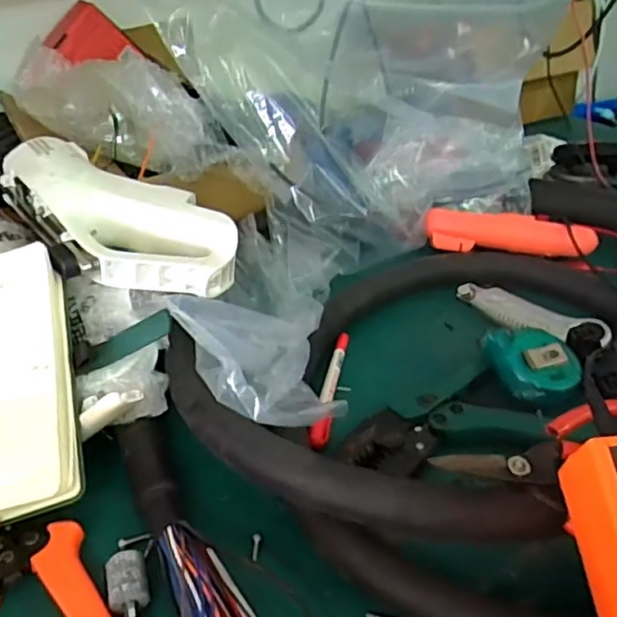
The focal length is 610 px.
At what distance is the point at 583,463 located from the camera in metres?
0.31

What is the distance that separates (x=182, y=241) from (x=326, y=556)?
0.910ft

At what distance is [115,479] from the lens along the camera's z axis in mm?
448

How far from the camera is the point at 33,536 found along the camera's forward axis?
1.325 feet

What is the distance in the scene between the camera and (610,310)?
54.7 cm

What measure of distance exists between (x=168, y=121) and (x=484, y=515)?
1.476 feet

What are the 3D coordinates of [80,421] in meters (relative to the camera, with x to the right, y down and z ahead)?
(-0.164, 0.082, 0.439)

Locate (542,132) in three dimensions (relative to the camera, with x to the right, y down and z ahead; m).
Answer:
(0.342, -0.258, 0.891)

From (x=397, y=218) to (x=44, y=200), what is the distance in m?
0.37

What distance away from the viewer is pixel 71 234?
49.7cm

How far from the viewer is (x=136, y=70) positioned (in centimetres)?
56.5

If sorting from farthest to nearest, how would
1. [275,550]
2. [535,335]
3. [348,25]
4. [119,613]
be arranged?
1. [348,25]
2. [535,335]
3. [275,550]
4. [119,613]

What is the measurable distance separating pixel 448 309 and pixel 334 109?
23.6cm

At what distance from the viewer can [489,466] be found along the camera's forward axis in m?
0.36

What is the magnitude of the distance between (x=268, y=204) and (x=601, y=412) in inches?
15.07

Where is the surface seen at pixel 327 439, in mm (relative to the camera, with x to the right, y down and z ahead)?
(15, 101, 471)

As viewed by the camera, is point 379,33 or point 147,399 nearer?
point 147,399

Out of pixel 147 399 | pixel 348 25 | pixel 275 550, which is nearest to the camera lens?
pixel 275 550

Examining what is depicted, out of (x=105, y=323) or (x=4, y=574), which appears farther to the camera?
(x=105, y=323)

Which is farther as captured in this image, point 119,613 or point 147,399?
point 147,399

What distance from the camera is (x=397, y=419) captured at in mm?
470

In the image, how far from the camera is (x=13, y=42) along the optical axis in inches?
31.41

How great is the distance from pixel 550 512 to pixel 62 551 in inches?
11.82
